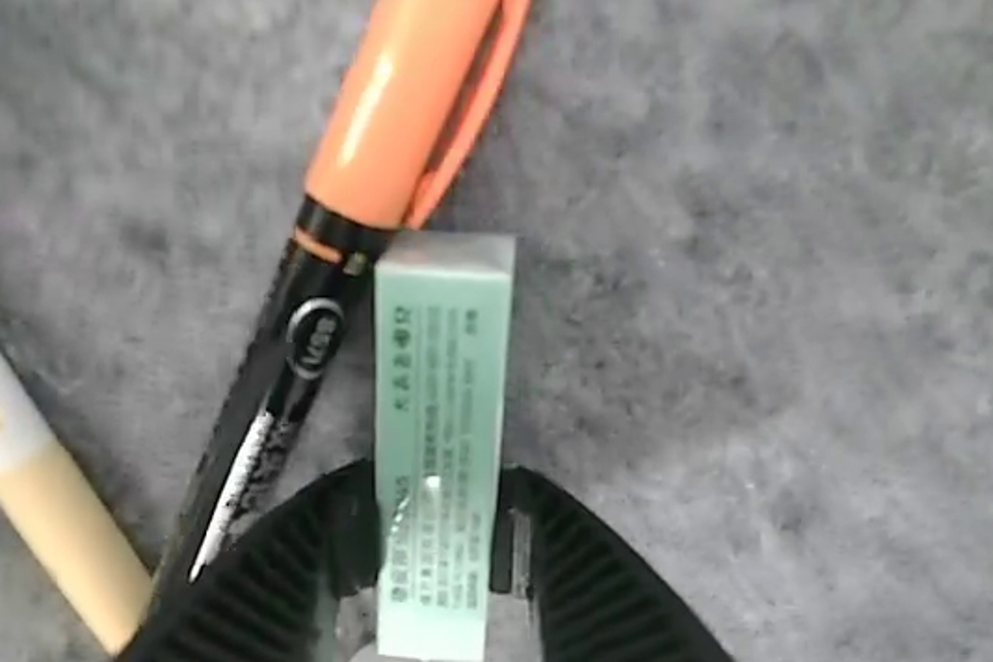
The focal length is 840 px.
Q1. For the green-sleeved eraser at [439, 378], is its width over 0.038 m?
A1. no

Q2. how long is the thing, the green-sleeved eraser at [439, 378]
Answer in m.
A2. 0.06 m

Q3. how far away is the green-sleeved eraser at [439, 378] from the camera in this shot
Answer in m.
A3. 0.11 m

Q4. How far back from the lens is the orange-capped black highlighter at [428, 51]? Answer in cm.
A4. 10 cm

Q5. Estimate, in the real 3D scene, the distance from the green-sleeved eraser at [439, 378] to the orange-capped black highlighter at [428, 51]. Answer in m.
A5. 0.04 m

